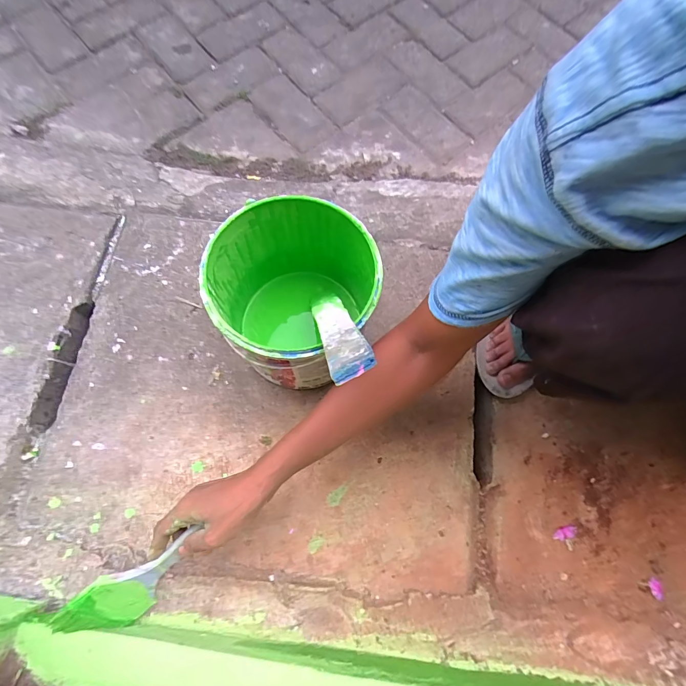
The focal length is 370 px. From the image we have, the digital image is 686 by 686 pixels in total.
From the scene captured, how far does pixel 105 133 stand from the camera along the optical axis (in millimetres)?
823

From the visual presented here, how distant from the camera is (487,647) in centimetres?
44.1

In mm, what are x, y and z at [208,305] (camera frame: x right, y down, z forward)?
(-133, -37, 367)

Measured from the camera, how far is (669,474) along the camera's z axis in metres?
0.52

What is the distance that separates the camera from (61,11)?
93.6cm

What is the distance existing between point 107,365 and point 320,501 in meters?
0.36

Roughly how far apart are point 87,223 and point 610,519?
901mm

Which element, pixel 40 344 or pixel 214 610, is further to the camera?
pixel 40 344

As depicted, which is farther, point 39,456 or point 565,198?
point 39,456

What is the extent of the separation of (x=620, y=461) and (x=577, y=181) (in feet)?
1.65

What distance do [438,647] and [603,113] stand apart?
0.54 meters

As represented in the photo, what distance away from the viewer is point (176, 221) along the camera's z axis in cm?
61.7

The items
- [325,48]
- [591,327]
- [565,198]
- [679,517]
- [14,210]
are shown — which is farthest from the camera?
[325,48]

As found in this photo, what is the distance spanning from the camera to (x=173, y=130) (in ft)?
2.79

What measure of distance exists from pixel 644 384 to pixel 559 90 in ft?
0.54

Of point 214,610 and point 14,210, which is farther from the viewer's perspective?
point 14,210

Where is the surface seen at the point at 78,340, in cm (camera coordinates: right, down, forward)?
(-41.2, -0.4, 57.9)

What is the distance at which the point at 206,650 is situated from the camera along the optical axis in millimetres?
389

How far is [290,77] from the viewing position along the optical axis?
2.934 feet

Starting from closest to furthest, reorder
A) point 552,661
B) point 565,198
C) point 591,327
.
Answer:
point 565,198
point 591,327
point 552,661

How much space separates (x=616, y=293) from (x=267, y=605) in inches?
18.79

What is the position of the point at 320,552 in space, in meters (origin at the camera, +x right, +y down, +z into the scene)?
(-0.029, 0.265, 0.470)

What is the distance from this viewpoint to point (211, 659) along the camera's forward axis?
0.39 metres
